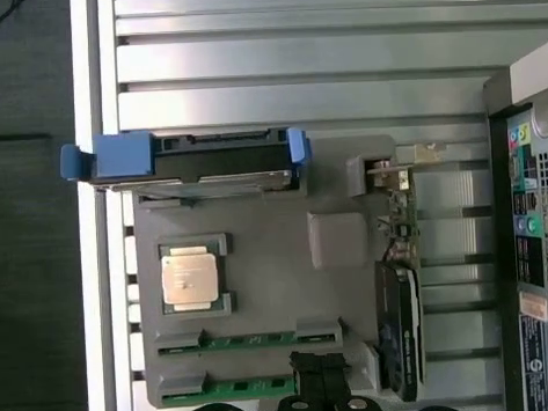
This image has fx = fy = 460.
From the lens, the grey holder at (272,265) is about 371 millimeters away.
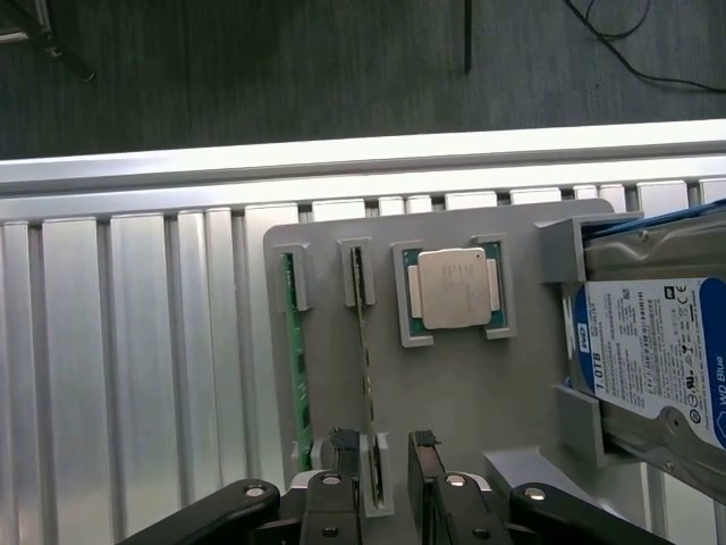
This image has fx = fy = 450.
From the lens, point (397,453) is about 253 millimeters away.
